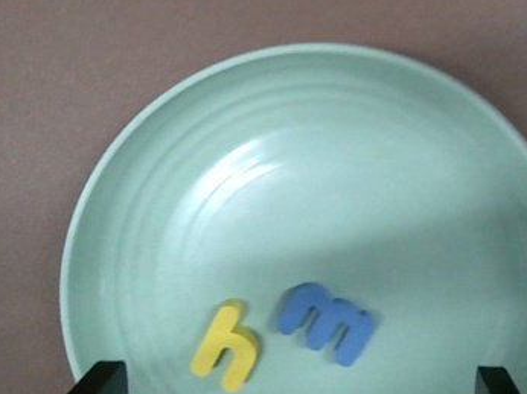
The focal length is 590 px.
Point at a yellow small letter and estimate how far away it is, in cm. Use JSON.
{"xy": [224, 336], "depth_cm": 24.5}
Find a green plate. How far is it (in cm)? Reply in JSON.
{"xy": [340, 166], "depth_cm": 24.4}
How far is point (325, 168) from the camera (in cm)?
24.4
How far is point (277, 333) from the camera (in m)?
0.251
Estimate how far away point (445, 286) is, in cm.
24.9
